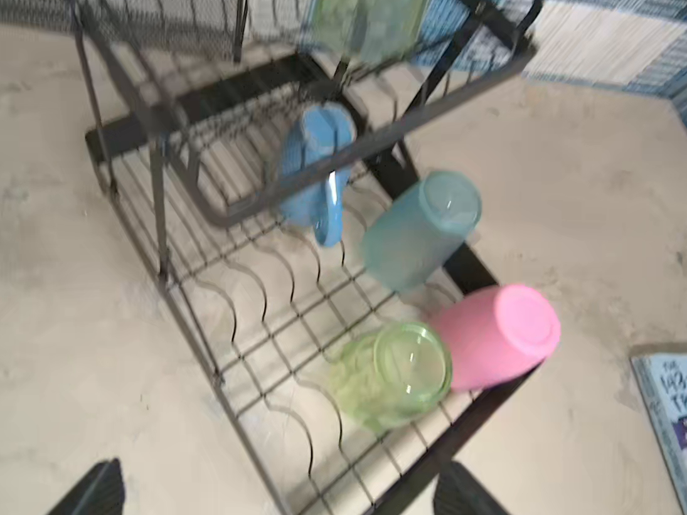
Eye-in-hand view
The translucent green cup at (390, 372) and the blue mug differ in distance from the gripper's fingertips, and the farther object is the blue mug.
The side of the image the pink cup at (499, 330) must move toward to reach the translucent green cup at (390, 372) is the left.
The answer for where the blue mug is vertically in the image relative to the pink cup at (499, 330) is up.
